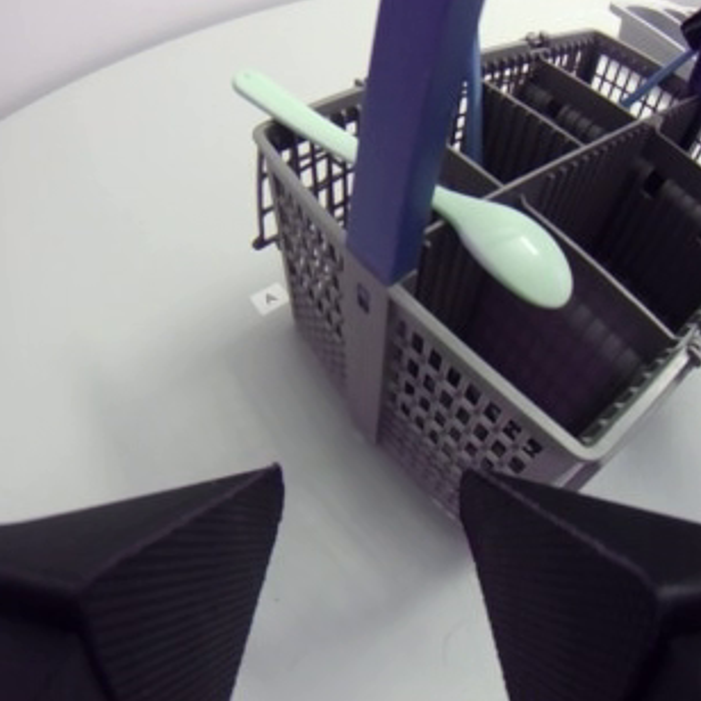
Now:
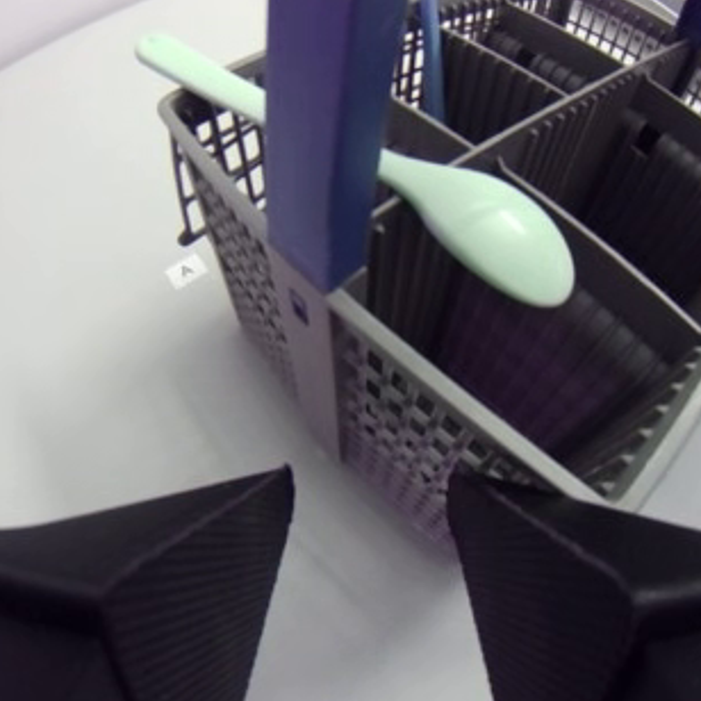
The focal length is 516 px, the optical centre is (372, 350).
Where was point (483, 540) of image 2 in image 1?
on the gripper
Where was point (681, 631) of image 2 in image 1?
on the gripper
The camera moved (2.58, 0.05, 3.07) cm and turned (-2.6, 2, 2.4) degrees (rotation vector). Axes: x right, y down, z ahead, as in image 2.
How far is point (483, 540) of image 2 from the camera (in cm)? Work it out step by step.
In image 1: it moves with the camera, so can't triangulate
Estimated depth ≈ 8.4 cm
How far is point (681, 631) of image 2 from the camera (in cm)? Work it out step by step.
In image 1: it moves with the camera, so can't triangulate
Estimated depth ≈ 3.6 cm
